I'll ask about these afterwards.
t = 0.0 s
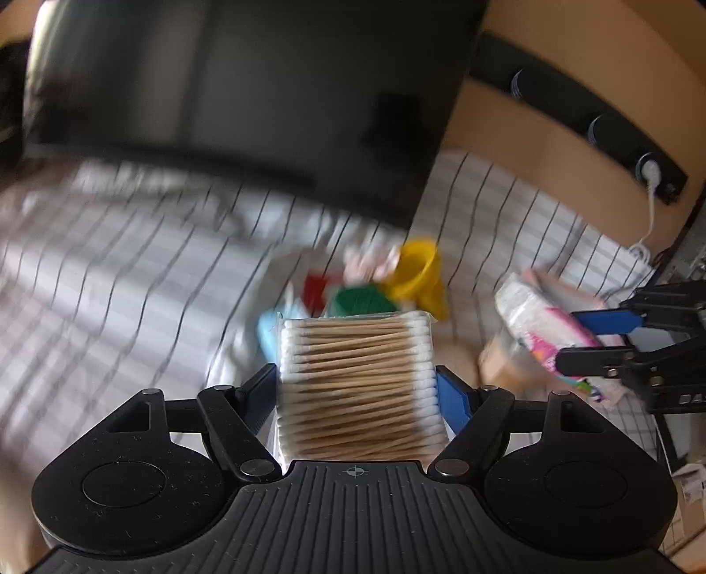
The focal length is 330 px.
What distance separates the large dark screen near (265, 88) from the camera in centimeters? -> The large dark screen near (265, 88) has a depth from the camera of 32.7 cm.
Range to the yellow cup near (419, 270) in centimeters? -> Looking through the camera, the yellow cup near (419, 270) is about 41.9 cm away.
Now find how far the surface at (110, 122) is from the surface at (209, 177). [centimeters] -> The 3D distance between the surface at (209, 177) and the surface at (110, 122) comes to 20.3 cm.
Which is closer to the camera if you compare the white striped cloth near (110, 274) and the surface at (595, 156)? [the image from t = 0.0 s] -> Between the white striped cloth near (110, 274) and the surface at (595, 156), the lens is nearest to the white striped cloth near (110, 274).
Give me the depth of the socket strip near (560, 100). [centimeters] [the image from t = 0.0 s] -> Relative to the camera, the socket strip near (560, 100) sits at a depth of 37.5 cm.
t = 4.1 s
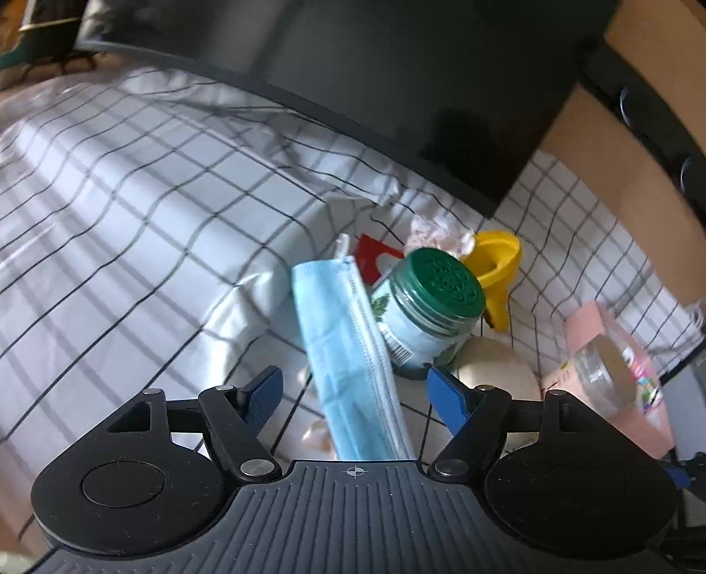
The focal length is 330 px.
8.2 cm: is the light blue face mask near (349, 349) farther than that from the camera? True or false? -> True.
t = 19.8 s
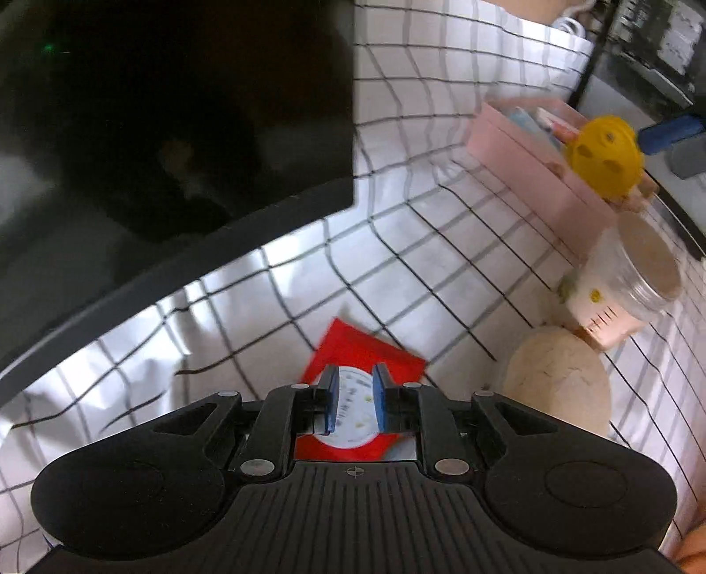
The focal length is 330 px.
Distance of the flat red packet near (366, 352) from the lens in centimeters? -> The depth at the flat red packet near (366, 352) is 20.2 cm.
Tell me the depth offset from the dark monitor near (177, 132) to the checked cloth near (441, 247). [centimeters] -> Depth-wise, the checked cloth near (441, 247) exceeds the dark monitor near (177, 132) by 17.7 cm.
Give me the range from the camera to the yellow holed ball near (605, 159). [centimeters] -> The distance from the camera to the yellow holed ball near (605, 159) is 26.3 cm.
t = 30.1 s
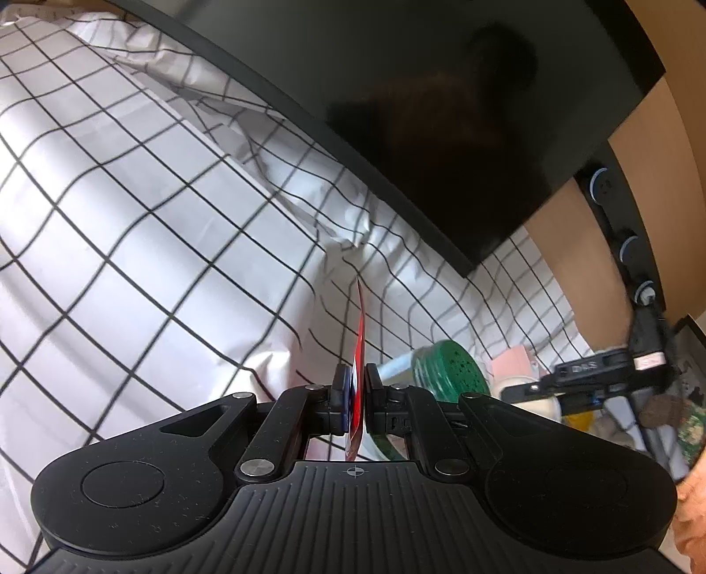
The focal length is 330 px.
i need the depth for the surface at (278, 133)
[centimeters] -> The distance between the lens and the surface at (278, 133) is 34.6 cm.
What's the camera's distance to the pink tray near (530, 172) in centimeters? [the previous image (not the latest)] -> The depth at the pink tray near (530, 172) is 27.4 cm.
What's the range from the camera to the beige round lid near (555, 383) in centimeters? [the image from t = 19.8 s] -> The z-distance from the camera to the beige round lid near (555, 383) is 14.9 cm.
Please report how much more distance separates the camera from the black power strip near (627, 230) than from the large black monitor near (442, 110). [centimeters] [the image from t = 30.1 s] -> Compared with the large black monitor near (442, 110), the black power strip near (627, 230) is farther from the lens by 16.8 cm.
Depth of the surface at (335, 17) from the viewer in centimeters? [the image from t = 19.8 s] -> Looking through the camera, the surface at (335, 17) is about 7.9 cm away.
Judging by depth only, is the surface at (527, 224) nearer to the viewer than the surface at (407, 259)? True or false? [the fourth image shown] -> False.
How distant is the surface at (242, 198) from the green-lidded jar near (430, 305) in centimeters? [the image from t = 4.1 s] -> The actual distance between the green-lidded jar near (430, 305) and the surface at (242, 198) is close to 17.1 cm.
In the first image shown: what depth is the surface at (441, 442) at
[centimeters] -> The camera is separated from the surface at (441, 442) by 10.8 cm.
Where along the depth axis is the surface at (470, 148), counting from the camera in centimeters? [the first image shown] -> The depth at the surface at (470, 148) is 47.3 cm.
